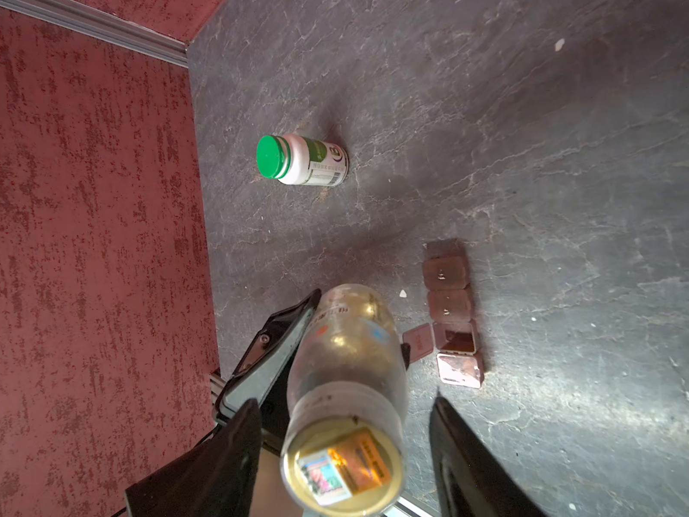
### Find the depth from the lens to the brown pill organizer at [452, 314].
275 millimeters

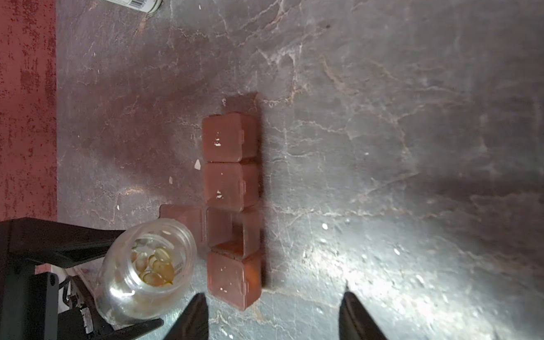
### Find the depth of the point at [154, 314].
158 millimeters

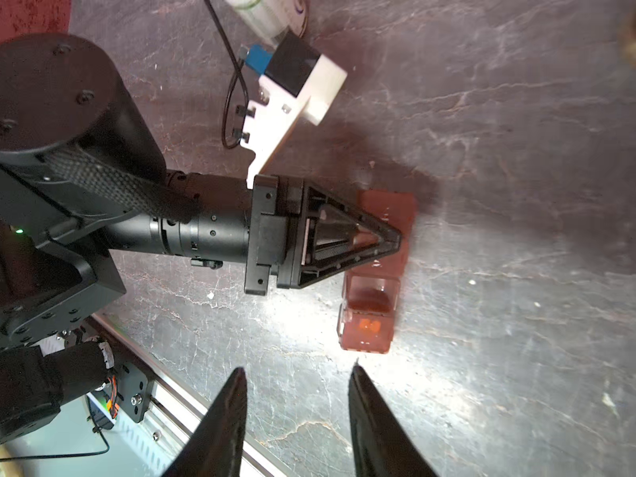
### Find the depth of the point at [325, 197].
168 millimeters

